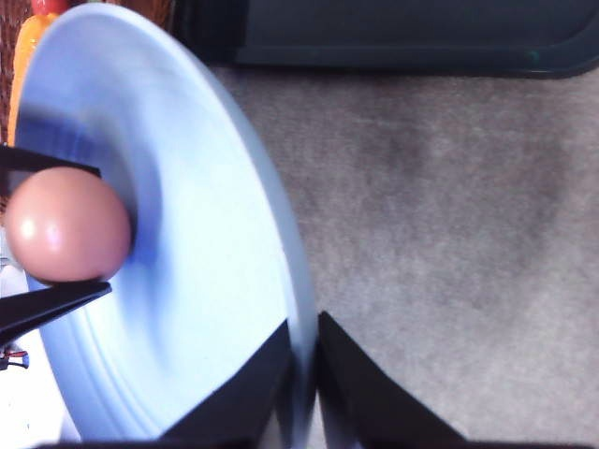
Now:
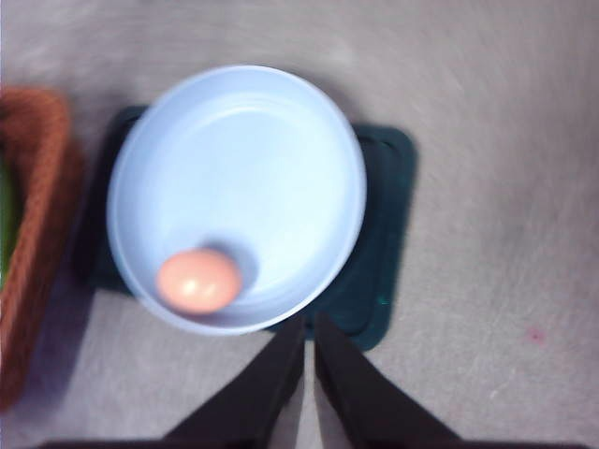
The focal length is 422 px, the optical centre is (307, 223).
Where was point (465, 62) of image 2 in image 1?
out of view
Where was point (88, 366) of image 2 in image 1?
hidden
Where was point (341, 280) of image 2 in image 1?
out of view
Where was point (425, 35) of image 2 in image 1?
out of view
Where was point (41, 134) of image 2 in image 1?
out of view
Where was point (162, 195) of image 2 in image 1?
out of view
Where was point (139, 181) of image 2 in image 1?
out of view
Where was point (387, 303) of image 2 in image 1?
out of view
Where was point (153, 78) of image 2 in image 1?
out of view
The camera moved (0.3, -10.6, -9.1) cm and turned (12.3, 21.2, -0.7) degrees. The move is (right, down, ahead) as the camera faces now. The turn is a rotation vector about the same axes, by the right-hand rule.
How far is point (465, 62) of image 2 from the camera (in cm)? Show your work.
Same point in image 1: out of view, so can't triangulate
Depth by eye ≈ 31.4 cm
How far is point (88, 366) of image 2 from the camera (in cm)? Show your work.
Same point in image 1: hidden, so can't triangulate
Depth by eye ≈ 34.6 cm
